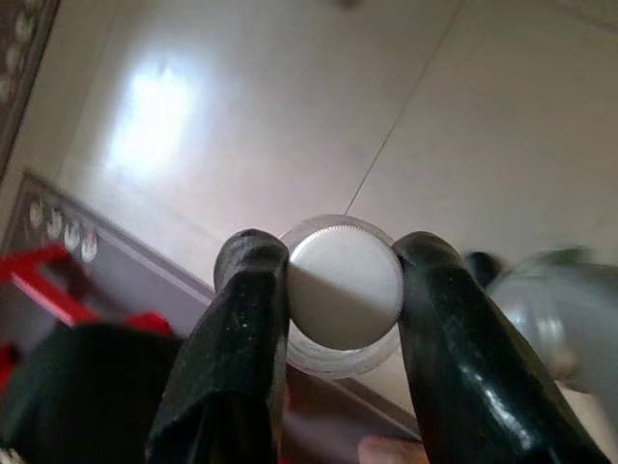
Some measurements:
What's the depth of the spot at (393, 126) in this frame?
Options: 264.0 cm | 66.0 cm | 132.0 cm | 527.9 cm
66.0 cm
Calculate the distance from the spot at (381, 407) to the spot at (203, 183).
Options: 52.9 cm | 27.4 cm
52.9 cm
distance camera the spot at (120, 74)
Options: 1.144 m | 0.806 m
0.806 m
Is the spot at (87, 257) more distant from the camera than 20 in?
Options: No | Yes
Yes
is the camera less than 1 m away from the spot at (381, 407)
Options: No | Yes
Yes
